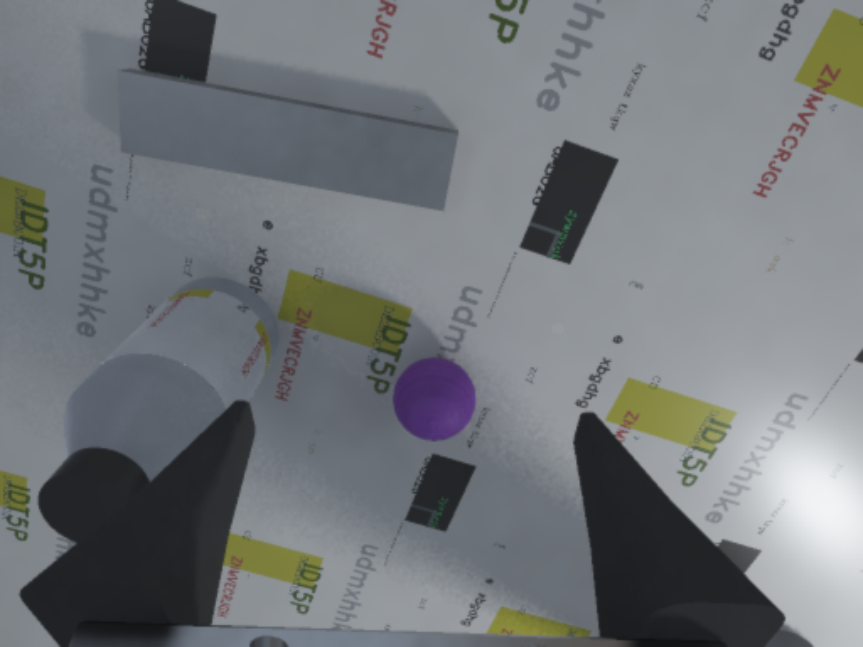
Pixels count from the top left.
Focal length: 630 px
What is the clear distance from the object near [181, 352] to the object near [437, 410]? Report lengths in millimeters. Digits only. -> 61
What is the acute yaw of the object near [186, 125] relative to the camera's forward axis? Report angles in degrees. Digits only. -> 84
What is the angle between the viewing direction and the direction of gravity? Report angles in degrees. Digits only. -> 26
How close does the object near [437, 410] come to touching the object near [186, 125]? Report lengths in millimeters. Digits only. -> 70
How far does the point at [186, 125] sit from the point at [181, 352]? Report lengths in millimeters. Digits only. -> 95
